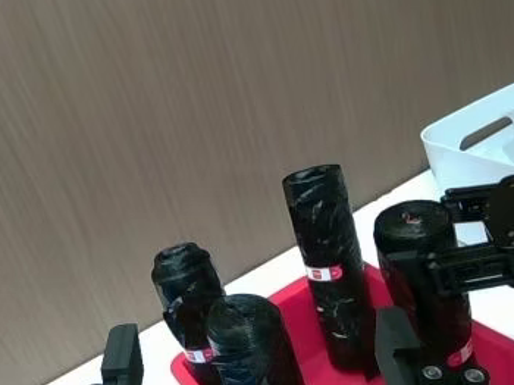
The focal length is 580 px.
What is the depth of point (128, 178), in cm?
57.0
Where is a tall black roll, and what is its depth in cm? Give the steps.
Pixel: (315, 190)
Opposite edges: (309, 167), (357, 369)
Size in pixels = √((357 - 309)² + (369 - 167)²) = 208 px
Actual size ≈ 16.2 cm
Distance from the camera = focal length · actual size / size in pixels = 580 · 16.2 / 208 = 45.2 cm
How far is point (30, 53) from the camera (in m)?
0.508
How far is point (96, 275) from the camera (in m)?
0.573
